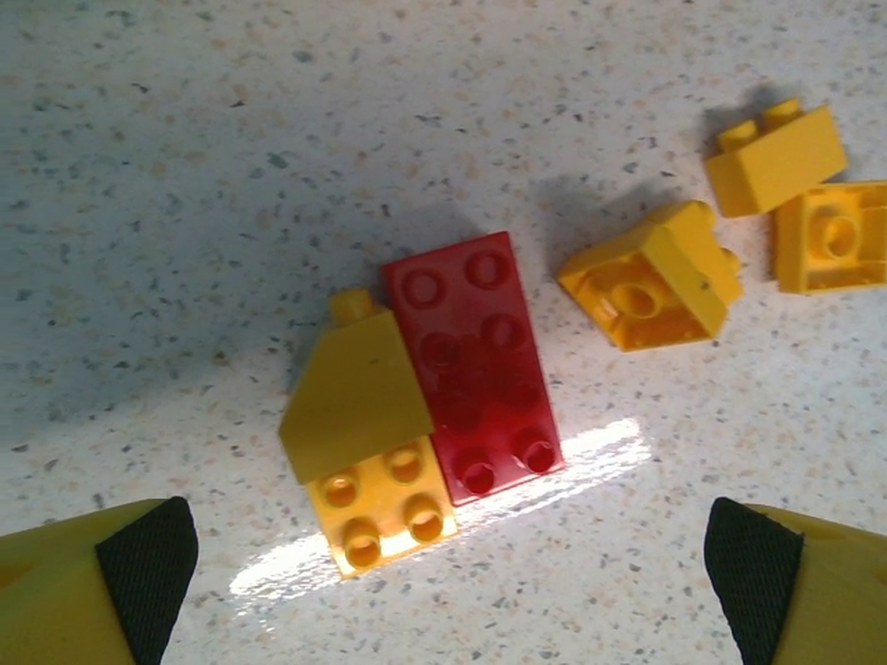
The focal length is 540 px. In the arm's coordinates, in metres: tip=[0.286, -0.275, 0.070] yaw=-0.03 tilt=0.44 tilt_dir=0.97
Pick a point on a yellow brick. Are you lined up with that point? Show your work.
Yellow brick: at (367, 444)
Spot straight below the gripper: (413, 460)
Offset right in the image ≈ -0.011 m
Offset up in the image ≈ 0.008 m
Image right, in the arm's axes = (cos(yaw), sin(yaw)) = (cos(-0.03), sin(-0.03)) = (1.000, -0.030)
Image up, in the arm's axes = (-sin(yaw), cos(yaw)) = (0.030, 1.000)
Move = offset right * image right + offset up * image up = -0.011 * (1.000, -0.030) + 0.008 * (0.030, 1.000) = (-0.011, 0.008) m
Goal = tip + move = (0.286, -0.275) + (-0.011, 0.008) = (0.275, -0.267) m
Length of the move = sqrt((-0.011)^2 + 0.008^2) = 0.014 m
Lined up (within 0.02 m)? 0.014 < 0.02, so yes
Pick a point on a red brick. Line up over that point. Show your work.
Red brick: at (474, 363)
Spot straight below the gripper: (413, 460)
Offset right in the image ≈ 0.016 m
Offset up in the image ≈ 0.023 m
Image right, in the arm's axes = (cos(yaw), sin(yaw)) = (cos(-0.03), sin(-0.03)) = (1.000, -0.030)
Image up, in the arm's axes = (-sin(yaw), cos(yaw)) = (0.030, 1.000)
Move = offset right * image right + offset up * image up = 0.016 * (1.000, -0.030) + 0.023 * (0.030, 1.000) = (0.017, 0.023) m
Goal = tip + move = (0.286, -0.275) + (0.017, 0.023) = (0.303, -0.252) m
Length of the move = sqrt(0.017^2 + 0.023^2) = 0.029 m
Lined up before moving (within 0.02 m)? 0.029 >= 0.02, so no
